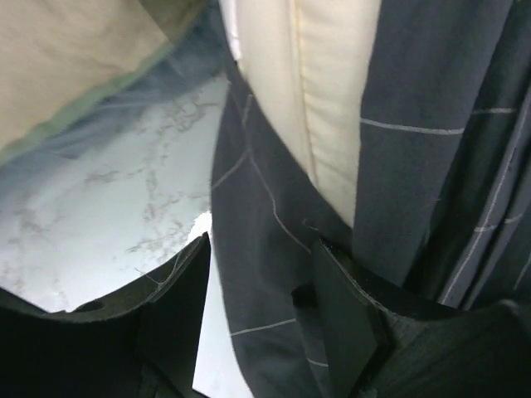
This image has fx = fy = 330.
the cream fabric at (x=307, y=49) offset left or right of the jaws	right by 0.019 meters
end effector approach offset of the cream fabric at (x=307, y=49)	0.041 meters
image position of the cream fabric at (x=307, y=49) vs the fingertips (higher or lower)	higher
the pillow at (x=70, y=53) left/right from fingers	left by 0.132 meters
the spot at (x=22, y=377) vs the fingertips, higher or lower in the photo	lower
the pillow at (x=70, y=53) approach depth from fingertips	0.144 meters
